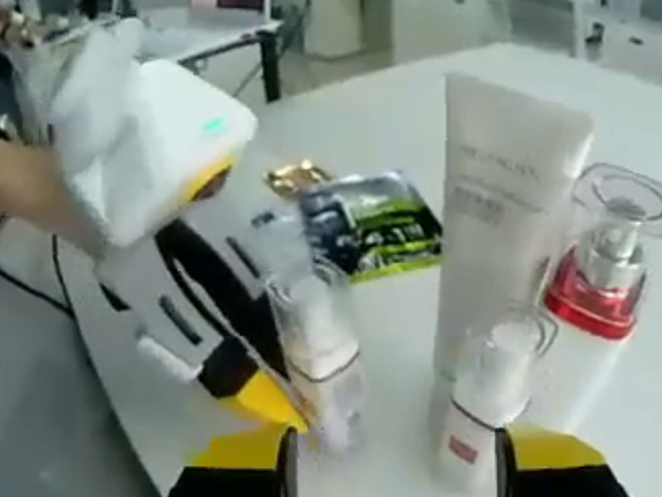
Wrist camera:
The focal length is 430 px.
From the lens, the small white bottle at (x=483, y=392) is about one hundred forty-four millimetres away.
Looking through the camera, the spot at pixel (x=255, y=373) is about two hundred millimetres away.
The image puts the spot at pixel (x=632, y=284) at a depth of one hundred twenty-one millimetres.
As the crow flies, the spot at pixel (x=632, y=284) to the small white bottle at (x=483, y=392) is sixty-six millimetres.
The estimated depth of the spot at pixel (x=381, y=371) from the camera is two hundred seventy millimetres.
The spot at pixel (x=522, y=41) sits one thousand eight hundred one millimetres from the camera.
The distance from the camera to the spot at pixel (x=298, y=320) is one hundred sixty-five millimetres.
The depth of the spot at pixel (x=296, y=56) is three thousand five hundred ninety-four millimetres.
